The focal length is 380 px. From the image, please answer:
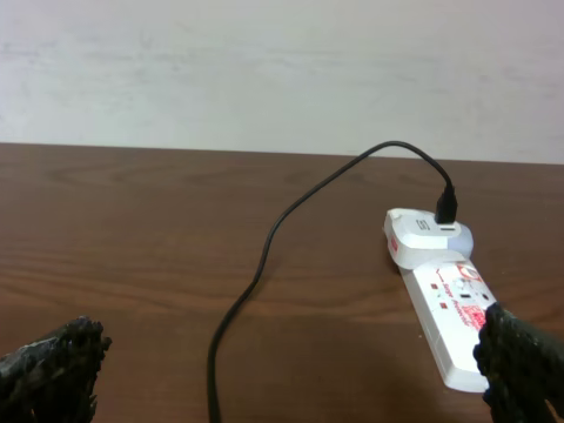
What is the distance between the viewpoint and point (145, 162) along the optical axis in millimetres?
572

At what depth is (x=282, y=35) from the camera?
20.99 inches

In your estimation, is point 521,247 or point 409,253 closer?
point 409,253

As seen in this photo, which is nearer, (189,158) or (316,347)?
(316,347)

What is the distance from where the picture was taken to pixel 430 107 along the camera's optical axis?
1.909 ft

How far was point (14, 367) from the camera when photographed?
0.223 ft

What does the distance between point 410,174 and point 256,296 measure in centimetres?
33.6

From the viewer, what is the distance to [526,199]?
51.3 cm

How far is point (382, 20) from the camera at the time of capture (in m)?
0.521

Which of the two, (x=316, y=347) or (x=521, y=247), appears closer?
(x=316, y=347)

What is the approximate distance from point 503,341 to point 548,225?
1.524 ft

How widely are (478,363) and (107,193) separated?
486mm

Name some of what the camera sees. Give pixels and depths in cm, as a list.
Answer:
- white socket [450,310]: 29.8 cm
- white wall [261,71]: 55.8 cm
- white adapter [424,230]: 33.5 cm
- charger [261,270]: 36.5 cm

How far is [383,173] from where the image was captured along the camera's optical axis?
22.28 inches

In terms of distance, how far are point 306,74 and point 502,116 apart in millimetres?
312

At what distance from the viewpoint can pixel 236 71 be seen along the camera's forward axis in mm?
558

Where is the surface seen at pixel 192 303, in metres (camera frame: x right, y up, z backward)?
(-0.078, -0.080, -0.330)

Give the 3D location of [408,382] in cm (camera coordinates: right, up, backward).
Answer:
(9.0, -12.1, -27.0)
